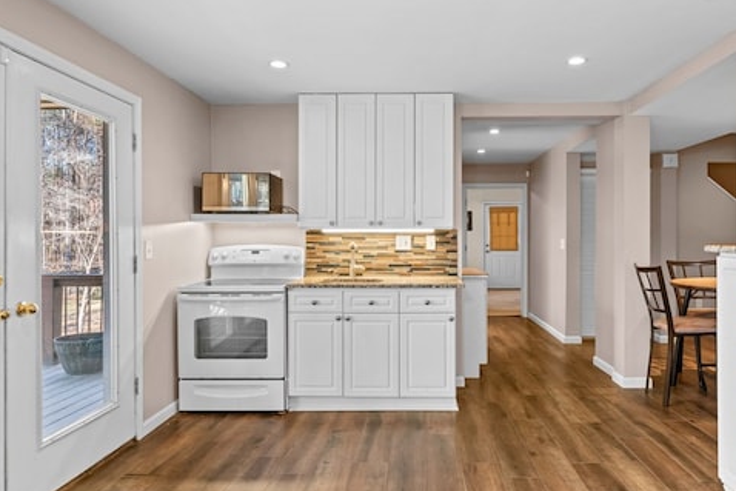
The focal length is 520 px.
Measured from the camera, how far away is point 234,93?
409 cm

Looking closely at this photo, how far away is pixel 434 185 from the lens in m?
3.98

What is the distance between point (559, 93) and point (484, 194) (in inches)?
270

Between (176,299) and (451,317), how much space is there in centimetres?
196

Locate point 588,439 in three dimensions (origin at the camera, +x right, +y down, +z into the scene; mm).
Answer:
(1346, 1179, 3059)

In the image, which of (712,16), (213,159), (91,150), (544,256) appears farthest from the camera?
(544,256)

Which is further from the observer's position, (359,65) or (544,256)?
(544,256)

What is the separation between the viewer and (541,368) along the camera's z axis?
4767mm

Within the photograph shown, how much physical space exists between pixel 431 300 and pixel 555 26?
1946 millimetres

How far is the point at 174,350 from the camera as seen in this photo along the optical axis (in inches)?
151

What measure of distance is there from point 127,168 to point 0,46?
1004 mm

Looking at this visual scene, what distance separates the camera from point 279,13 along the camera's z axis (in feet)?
8.70

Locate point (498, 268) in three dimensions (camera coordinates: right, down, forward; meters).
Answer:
(2.85, 0.50, 11.07)

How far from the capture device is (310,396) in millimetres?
3775

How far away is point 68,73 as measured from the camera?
8.96 ft

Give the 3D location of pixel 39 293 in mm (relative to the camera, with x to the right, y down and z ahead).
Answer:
(-1508, 218, 2556)

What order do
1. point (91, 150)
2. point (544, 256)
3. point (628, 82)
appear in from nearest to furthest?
point (91, 150), point (628, 82), point (544, 256)

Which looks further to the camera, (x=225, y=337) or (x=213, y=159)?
(x=213, y=159)

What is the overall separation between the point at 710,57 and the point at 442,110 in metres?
1.80

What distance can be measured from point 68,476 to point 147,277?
3.90ft

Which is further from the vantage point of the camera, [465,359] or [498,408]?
[465,359]

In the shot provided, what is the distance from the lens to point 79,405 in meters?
2.87

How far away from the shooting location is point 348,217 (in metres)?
4.05
